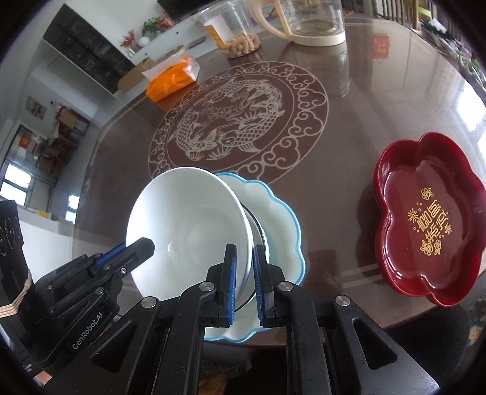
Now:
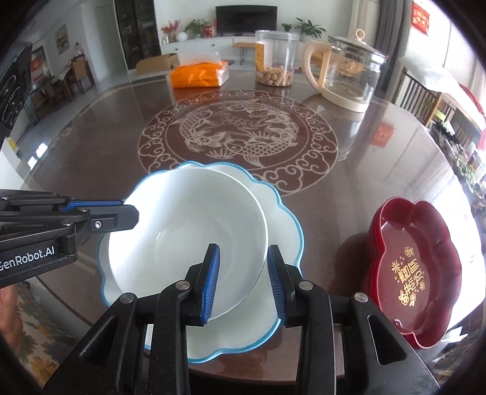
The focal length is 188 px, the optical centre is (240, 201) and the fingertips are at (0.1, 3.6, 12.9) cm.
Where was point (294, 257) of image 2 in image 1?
[294, 243]
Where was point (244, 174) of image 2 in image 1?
[233, 178]
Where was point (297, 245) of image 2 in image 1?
[294, 233]
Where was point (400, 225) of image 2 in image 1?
[411, 167]
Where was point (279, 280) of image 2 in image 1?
[259, 283]
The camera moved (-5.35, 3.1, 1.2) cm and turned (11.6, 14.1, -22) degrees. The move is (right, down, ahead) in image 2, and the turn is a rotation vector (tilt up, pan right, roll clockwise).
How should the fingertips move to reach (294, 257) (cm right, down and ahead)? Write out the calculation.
In image 1: (294, 243)
Lens distortion: small
Corrected for the turn = (294, 243) rotated by (-11.6, -14.1, 22) degrees = (222, 292)
Parallax in x = 222 - 294 = -72 px
Pixels from centre = 222 - 240 = -18 px
Depth = (focal length * move right - pixels from centre * move ahead) / parallax = (188 * (-5.35) - (-18) * 1.2) / (-72) = (-1005.8 - (-21.6)) / (-72) = -984.2 / (-72) = 13.7 cm
Right of the camera ~ 4.2 cm
Down from the camera ~ 4.3 cm
Offset = (right, down, depth) - fingertips = (4.2, 4.3, 13.7) - (0.1, 3.6, 12.9) = (4.1, 0.7, 0.8) cm
Between the fingers? maybe
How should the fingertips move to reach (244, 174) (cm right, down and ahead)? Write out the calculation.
In image 1: (233, 178)
Lens distortion: small
Corrected for the turn = (233, 178) rotated by (-11.6, -14.1, 22) degrees = (189, 205)
Parallax in x = 189 - 244 = -55 px
Pixels from centre = 189 - 240 = -51 px
Depth = (focal length * move right - pixels from centre * move ahead) / parallax = (188 * (-5.35) - (-51) * 1.2) / (-55) = (-1005.8 - (-61.2)) / (-55) = -944.6 / (-55) = 17.2 cm
Right of the camera = (x - centre x) * depth / focal length = (244 - 240) * 17.2 / 188 = 0.4 cm
Down from the camera = (y - centre y) * depth / focal length = (174 - 201) * 17.2 / 188 = -2.5 cm
Offset = (right, down, depth) - fingertips = (0.4, -2.5, 17.2) - (0.1, 3.6, 12.9) = (0.3, -6.1, 4.3) cm
Between the fingers? no
